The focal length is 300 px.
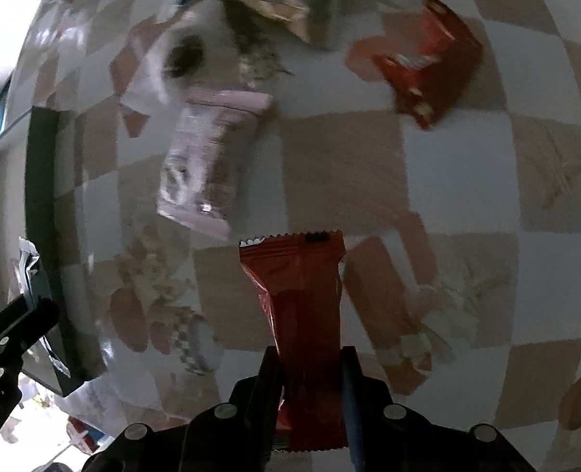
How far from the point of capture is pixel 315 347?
0.097 metres

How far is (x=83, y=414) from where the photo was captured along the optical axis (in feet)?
0.882

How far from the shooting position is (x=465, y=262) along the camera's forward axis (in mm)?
144

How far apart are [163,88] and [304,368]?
0.680 ft

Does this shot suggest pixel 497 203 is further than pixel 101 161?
No

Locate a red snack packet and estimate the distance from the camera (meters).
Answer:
(304, 306), 0.097 meters

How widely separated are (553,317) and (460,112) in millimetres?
138

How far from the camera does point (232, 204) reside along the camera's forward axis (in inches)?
6.96

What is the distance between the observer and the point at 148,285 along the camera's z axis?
0.676ft

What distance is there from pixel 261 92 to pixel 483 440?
0.193m

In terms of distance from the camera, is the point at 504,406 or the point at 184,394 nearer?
the point at 504,406

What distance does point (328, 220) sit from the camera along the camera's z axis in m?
0.163

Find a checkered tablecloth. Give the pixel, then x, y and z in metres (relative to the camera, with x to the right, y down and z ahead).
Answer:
(477, 200), at (0.102, -0.023, 0.140)

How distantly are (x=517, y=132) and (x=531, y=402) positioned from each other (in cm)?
18.1

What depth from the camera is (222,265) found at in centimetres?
18.5

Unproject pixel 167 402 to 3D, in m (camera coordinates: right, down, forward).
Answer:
(-0.111, 0.142, 0.215)

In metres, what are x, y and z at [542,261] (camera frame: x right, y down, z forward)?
(0.148, 0.009, 0.128)

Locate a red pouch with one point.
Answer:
(429, 70)

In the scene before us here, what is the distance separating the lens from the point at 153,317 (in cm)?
20.8
